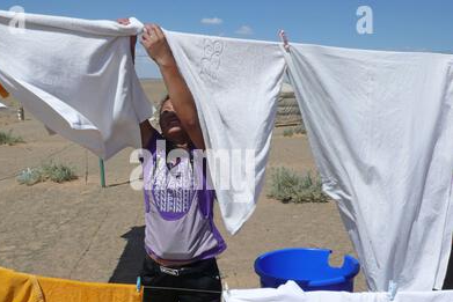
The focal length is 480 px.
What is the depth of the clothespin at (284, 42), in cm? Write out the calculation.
Edges: (280, 29), (288, 51)
True size ≈ 10.2 cm
Apparent size = √((288 - 280)² + (51 - 29)²) = 23 px
Distance from the camera = focal length × true size / apparent size = 480 × 10.2 / 23 = 212.9 cm
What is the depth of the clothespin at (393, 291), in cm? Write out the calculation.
Edges: (394, 281), (391, 300)
True size ≈ 8.5 cm
Apparent size = √((394 - 391)² + (300 - 281)²) = 19 px
Distance from the camera = focal length × true size / apparent size = 480 × 8.5 / 19 = 214.7 cm
